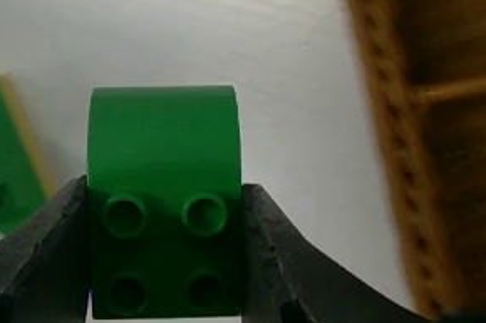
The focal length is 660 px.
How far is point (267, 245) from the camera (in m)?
0.103
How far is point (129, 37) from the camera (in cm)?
36.4
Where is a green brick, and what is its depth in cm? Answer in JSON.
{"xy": [163, 156], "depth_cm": 13.8}
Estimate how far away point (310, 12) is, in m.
0.328
